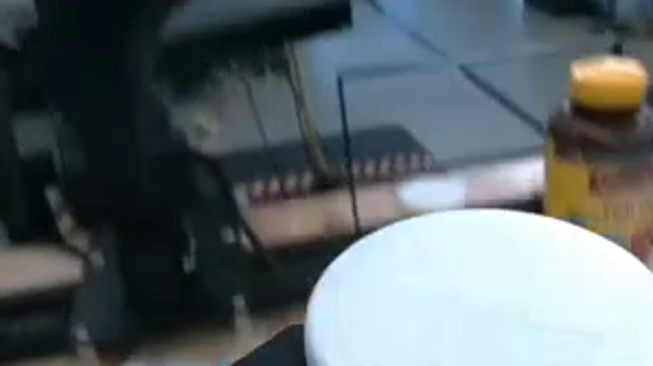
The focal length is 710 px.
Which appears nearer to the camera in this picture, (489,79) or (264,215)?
(264,215)

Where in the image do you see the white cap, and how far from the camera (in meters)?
(494, 358), 0.083 meters

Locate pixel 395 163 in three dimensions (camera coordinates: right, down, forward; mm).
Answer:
(279, -76, 2812)

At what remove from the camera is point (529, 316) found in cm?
8.9

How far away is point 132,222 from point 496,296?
44.1 centimetres

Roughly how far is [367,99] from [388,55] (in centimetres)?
75.0

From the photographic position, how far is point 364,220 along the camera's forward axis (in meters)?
0.639

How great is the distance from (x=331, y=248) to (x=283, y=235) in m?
0.068

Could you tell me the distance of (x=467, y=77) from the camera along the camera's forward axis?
369.6cm

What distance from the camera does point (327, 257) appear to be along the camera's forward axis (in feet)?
1.922

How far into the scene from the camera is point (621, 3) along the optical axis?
13.729 ft

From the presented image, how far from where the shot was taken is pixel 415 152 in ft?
9.469

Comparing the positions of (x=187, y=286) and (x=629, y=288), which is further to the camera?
(x=187, y=286)

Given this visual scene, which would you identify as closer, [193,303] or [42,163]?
[42,163]

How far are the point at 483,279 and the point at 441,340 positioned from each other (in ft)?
0.043

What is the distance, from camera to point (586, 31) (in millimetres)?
4280

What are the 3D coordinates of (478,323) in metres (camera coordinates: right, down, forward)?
(0.020, 0.018, 0.089)

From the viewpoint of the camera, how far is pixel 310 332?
0.301ft
